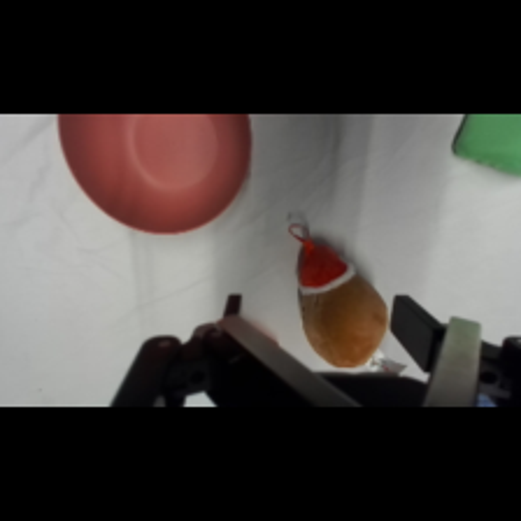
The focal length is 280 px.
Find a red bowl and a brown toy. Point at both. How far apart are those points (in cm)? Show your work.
Red bowl: at (154, 168), depth ~ 31.4 cm
Brown toy: at (340, 312), depth ~ 28.7 cm
Offset in the image plane ~ 25.4 cm
Depth offset = 31.4 - 28.7 = 2.7 cm
Distance = sqrt(offset in the image plane**2 + depth offset**2) = sqrt(25.4**2 + 2.7**2) = 25.5 cm
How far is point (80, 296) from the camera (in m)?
0.37
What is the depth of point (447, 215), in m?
0.33
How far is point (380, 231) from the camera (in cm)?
33.7
